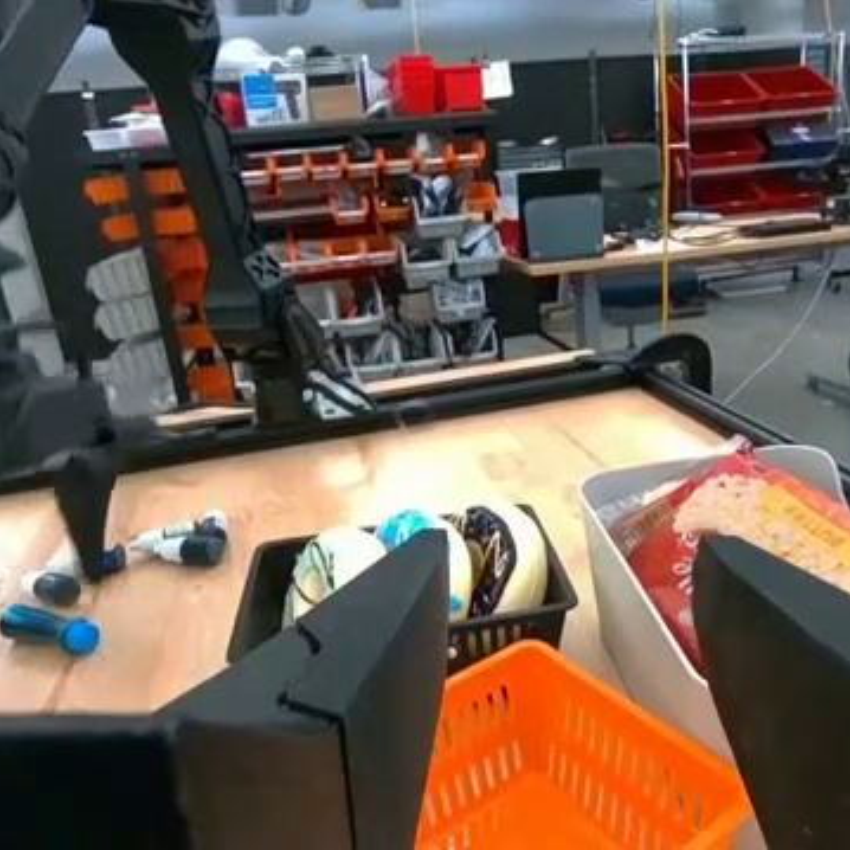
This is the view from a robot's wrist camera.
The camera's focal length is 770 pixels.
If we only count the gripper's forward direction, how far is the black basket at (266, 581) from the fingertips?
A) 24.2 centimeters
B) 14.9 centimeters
A
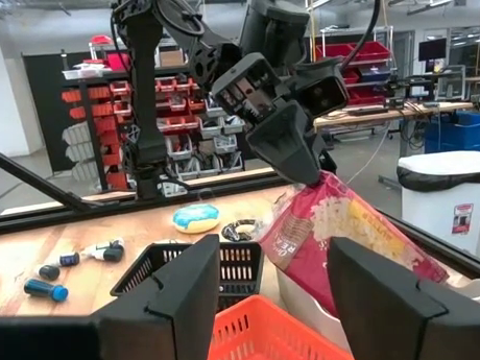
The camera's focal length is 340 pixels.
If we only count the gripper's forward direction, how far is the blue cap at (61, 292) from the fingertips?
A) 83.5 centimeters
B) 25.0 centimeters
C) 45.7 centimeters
B
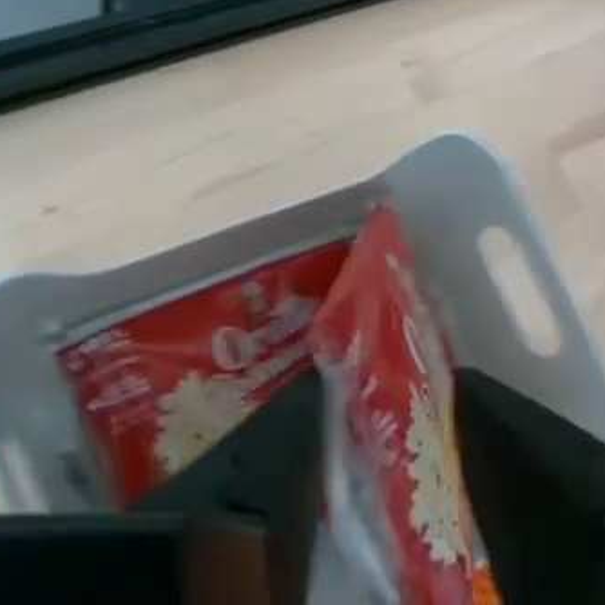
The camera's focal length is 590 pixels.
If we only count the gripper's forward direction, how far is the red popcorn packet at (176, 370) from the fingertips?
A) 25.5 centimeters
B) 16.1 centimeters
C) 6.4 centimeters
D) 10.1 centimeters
D
